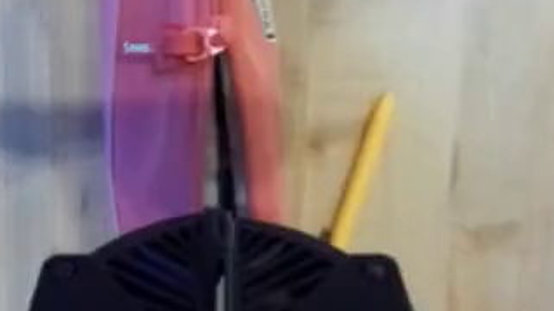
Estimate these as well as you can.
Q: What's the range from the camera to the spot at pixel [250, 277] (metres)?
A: The depth is 0.15 m.
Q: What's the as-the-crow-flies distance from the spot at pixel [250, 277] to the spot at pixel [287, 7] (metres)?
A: 0.22 m
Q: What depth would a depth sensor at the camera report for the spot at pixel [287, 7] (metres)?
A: About 0.34 m from the camera.
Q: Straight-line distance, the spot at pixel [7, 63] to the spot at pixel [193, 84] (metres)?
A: It comes to 0.12 m.
